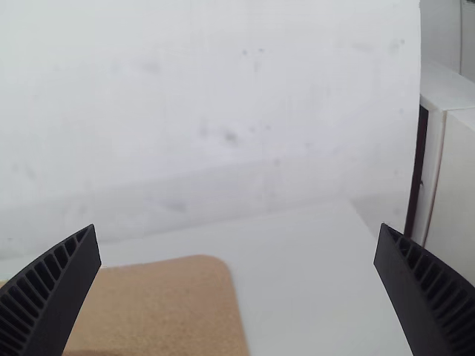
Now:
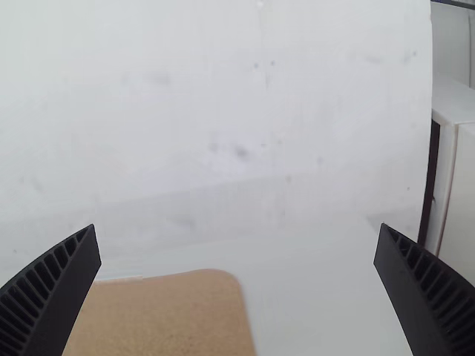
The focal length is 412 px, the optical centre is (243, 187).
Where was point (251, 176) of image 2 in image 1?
[240, 160]
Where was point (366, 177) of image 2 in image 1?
[354, 161]
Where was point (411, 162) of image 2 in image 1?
[399, 147]
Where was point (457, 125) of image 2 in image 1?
[446, 112]
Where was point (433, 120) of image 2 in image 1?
[421, 106]
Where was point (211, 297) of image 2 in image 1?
[202, 283]
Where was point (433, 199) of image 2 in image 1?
[421, 182]
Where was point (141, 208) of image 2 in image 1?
[132, 193]
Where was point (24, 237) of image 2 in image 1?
[18, 224]
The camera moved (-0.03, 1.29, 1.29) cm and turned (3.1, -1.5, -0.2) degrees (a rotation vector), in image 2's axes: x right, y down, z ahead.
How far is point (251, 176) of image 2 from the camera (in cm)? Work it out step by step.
Match in image 1: (240, 160)
Lens distortion: small
Corrected for the turn = (240, 160) rotated by (-3.1, 1.5, 0.2) degrees = (251, 182)
Parallax in y = 182 − 176 = 6 px, too small to triangulate
Depth ≈ 78.2 cm
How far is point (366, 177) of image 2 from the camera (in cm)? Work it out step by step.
Match in image 1: (354, 161)
Lens distortion: too large to triangulate
Depth ≈ 81.3 cm
